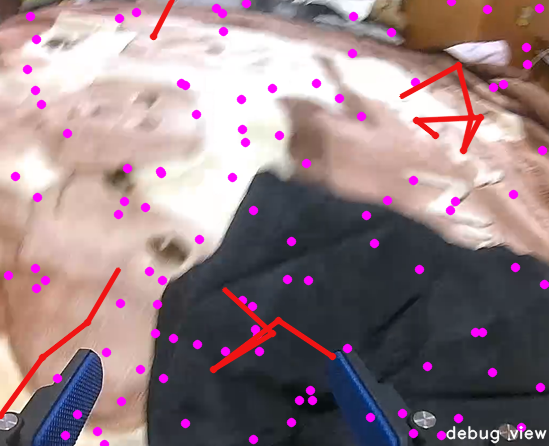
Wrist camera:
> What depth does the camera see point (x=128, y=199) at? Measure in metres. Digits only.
0.314
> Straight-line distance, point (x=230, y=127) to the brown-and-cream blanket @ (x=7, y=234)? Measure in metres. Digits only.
0.304
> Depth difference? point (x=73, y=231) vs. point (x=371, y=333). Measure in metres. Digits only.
0.091
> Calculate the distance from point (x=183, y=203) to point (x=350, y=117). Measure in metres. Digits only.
0.341
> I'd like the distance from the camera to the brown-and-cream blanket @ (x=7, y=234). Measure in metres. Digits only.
0.242
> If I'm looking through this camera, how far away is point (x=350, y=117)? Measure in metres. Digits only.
0.532
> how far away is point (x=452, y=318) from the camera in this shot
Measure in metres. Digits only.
0.189
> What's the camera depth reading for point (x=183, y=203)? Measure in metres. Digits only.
0.328
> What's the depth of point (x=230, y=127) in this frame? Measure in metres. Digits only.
0.430
